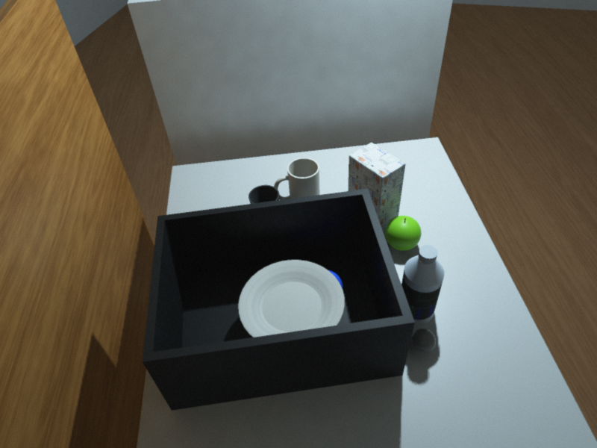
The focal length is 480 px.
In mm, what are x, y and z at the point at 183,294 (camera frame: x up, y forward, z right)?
(-142, 958, -232)

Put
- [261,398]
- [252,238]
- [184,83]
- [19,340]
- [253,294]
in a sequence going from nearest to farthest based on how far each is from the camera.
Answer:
[19,340] → [261,398] → [253,294] → [252,238] → [184,83]

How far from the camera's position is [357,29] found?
114.4 centimetres

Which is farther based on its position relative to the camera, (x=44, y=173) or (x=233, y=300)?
(x=233, y=300)

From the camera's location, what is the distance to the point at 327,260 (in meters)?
1.01

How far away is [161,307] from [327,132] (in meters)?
0.76

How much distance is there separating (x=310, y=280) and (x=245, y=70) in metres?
0.59

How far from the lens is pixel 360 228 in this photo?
963mm

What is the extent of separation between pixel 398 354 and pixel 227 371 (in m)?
0.27

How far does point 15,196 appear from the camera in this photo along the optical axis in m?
0.73

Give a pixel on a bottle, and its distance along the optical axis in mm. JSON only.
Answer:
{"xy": [423, 284], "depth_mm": 809}

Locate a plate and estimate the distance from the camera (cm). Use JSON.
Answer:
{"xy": [290, 299], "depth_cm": 87.6}

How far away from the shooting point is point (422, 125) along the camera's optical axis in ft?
4.48

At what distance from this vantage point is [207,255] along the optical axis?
967 mm

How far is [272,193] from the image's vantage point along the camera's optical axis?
42.46 inches

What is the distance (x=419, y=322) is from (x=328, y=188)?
1.374 ft

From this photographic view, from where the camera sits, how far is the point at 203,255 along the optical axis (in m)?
0.96

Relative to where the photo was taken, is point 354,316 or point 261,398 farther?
point 354,316

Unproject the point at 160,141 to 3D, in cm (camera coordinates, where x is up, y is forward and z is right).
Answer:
(43.0, 248.3, -72.2)

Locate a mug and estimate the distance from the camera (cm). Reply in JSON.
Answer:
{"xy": [301, 184], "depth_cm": 105.4}

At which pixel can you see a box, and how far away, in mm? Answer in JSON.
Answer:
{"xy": [377, 180], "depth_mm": 950}
